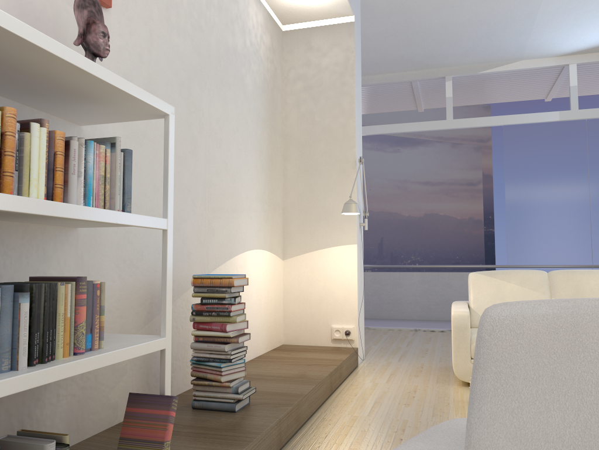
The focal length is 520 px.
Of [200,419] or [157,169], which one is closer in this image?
[200,419]

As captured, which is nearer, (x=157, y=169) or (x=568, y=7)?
(x=157, y=169)

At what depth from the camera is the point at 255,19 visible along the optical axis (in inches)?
172

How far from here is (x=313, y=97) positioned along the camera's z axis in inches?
194

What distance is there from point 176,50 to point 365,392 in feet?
8.54

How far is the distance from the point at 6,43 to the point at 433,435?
1.45m

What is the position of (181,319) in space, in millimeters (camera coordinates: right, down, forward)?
(-694, 553, 3056)

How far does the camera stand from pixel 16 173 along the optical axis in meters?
1.44

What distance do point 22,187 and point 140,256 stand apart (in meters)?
1.24

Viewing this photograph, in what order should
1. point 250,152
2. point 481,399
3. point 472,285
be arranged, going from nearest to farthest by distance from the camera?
1. point 481,399
2. point 250,152
3. point 472,285

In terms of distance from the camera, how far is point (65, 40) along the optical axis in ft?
7.16

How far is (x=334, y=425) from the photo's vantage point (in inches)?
116

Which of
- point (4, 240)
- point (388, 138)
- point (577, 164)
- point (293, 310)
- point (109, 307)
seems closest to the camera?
point (4, 240)

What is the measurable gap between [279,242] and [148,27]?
8.04 feet

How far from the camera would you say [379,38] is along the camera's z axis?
20.3 ft

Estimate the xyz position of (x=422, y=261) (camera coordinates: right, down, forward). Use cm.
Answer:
(302, 88, 1273)

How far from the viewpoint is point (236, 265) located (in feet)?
12.6

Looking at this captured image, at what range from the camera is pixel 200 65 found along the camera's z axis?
3.37 metres

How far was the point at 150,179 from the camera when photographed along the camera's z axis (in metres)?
2.77

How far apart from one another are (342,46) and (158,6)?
237cm

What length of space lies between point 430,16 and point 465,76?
1843 mm

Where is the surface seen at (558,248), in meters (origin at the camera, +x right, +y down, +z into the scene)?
(3.30, 0.30, 6.61)

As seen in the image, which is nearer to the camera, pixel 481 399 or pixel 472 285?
pixel 481 399
